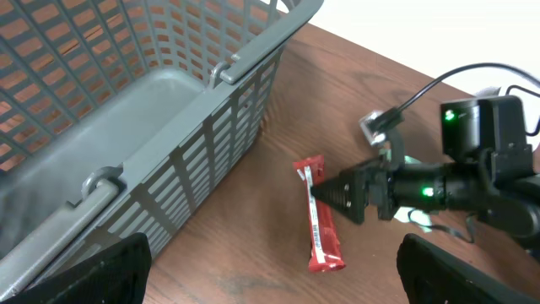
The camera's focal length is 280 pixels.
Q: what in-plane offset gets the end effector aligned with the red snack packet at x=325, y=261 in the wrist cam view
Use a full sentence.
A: To aim the arm at the red snack packet, jog it 7.2 cm right and 22.8 cm down.
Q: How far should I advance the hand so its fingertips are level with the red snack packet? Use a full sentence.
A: In the gripper's forward direction, the gap from the tips to the red snack packet measures 20.1 cm.
